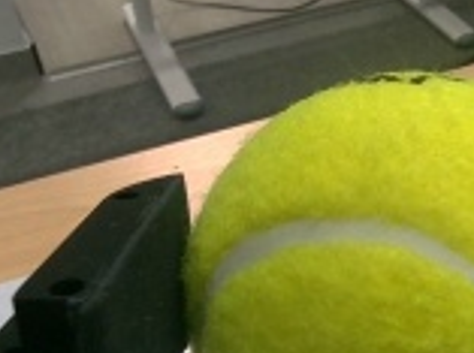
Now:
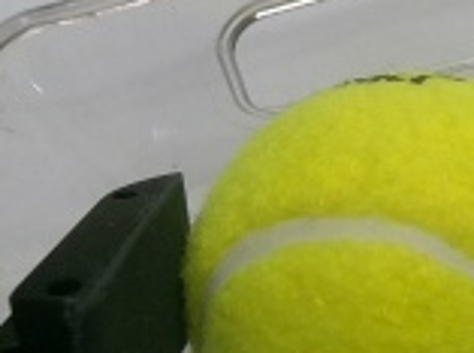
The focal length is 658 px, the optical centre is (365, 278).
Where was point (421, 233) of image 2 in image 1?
moved
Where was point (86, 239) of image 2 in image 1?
on the gripper
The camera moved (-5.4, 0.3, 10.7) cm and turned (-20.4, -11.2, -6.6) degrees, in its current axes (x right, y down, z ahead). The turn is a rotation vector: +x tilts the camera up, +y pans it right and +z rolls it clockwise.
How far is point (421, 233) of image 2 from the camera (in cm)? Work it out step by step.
Same point in image 1: it moved, so can't triangulate
Depth by eye ≈ 6.5 cm
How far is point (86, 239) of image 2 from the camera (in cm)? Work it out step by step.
Same point in image 1: it moves with the camera, so can't triangulate
Depth by eye ≈ 8.2 cm
